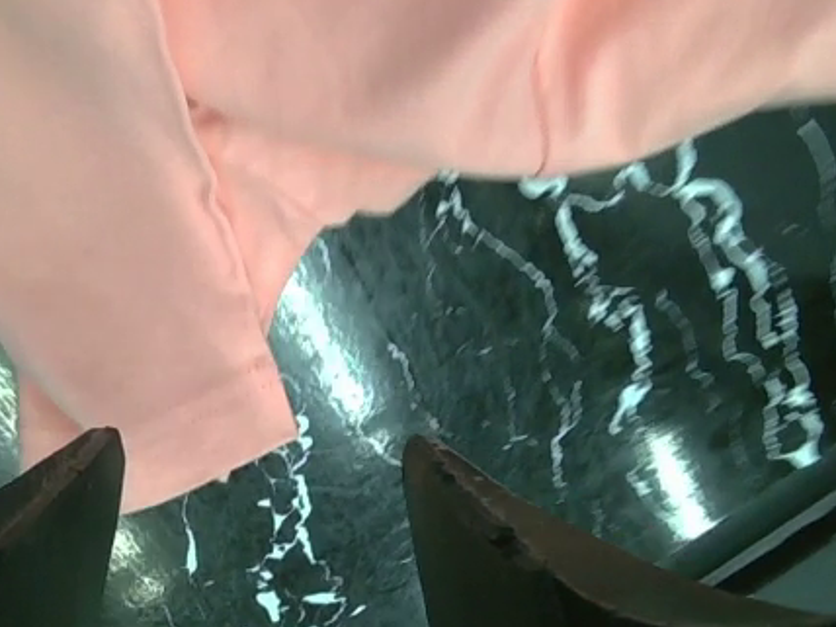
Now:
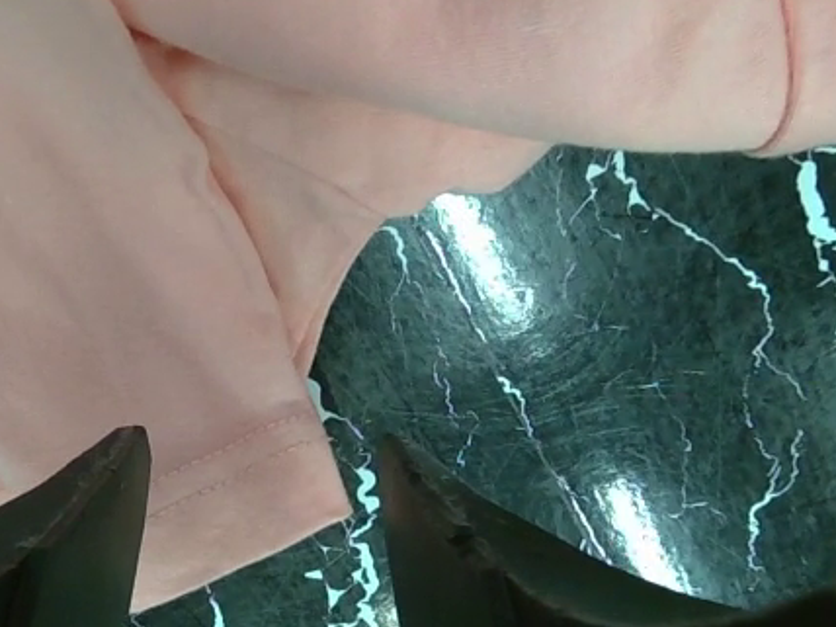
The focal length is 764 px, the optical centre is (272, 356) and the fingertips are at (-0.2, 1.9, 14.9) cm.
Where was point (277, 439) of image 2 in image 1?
[250, 382]
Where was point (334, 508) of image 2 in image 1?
[288, 432]
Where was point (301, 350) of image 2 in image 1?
[263, 320]
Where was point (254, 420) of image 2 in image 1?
[234, 369]
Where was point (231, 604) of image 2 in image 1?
[201, 532]
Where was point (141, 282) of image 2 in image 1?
[165, 268]
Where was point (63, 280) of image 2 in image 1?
[111, 267]
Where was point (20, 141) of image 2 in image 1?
[95, 172]
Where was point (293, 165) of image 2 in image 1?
[272, 188]
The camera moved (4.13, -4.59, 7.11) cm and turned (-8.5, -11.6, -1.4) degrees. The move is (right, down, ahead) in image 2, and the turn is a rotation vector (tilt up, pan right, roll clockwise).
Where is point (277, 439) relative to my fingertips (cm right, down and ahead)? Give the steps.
Same point in image 1: (250, 382)
Lens distortion: small
Corrected for the turn = (250, 382) rotated by (8.5, 11.6, 1.4) degrees = (407, 269)
Disparity in y = 269 − 439 = -170 px
Pixels from centre = 269 − 356 = -87 px
Depth = (focal length × move down − pixels from centre × move ahead) ÷ disparity = (764 × (-4.59) − (-87) × 7.11) ÷ (-170) = (-3506.76 − (-618.57)) ÷ (-170) = -2888.19 ÷ (-170) = 17.0 cm
Right of the camera = (x − centre x) × depth ÷ focal length = (277 − 272) × 17.0 ÷ 764 = 0.1 cm
Down from the camera = (y − centre y) × depth ÷ focal length = (439 − 356) × 17.0 ÷ 764 = 1.8 cm
Offset = (right, down, depth) − fingertips = (0.1, 1.8, 17.0) − (-0.2, 1.9, 14.9) = (0.3, -0.1, 2.1) cm
Between the fingers? maybe
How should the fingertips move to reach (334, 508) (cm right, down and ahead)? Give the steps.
Same point in image 1: (288, 432)
Lens distortion: small
Corrected for the turn = (288, 432) rotated by (8.5, 11.6, 1.4) degrees = (445, 321)
Disparity in y = 321 − 508 = -187 px
Pixels from centre = 321 − 356 = -35 px
Depth = (focal length × move down − pixels from centre × move ahead) ÷ disparity = (764 × (-4.59) − (-35) × 7.11) ÷ (-187) = (-3506.76 − (-248.85)) ÷ (-187) = -3257.91 ÷ (-187) = 17.4 cm
Right of the camera = (x − centre x) × depth ÷ focal length = (334 − 272) × 17.4 ÷ 764 = 1.4 cm
Down from the camera = (y − centre y) × depth ÷ focal length = (508 − 356) × 17.4 ÷ 764 = 3.5 cm
Offset = (right, down, depth) − fingertips = (1.4, 3.5, 17.4) − (-0.2, 1.9, 14.9) = (1.6, 1.6, 2.5) cm
Between the fingers? no
